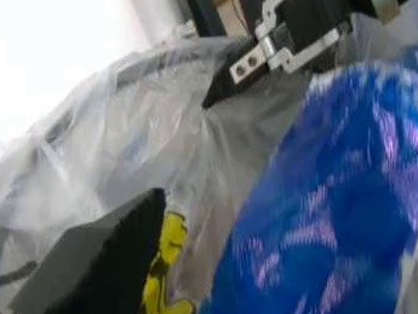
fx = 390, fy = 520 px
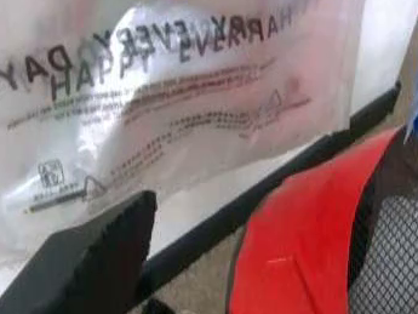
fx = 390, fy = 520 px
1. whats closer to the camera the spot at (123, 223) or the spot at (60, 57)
spot at (123, 223)
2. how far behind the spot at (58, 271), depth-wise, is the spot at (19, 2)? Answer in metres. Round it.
0.16
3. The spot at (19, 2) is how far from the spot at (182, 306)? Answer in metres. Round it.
0.36
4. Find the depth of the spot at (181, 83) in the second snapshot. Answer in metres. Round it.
0.31
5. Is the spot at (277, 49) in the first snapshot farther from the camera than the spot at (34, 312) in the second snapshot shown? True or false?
True.
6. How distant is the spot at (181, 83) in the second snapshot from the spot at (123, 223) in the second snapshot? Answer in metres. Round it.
0.20
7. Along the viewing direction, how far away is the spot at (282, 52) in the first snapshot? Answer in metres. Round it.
0.26
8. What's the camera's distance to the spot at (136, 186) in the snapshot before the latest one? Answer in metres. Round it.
0.27
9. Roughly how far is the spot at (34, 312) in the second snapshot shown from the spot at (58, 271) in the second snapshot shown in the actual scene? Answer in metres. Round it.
0.01
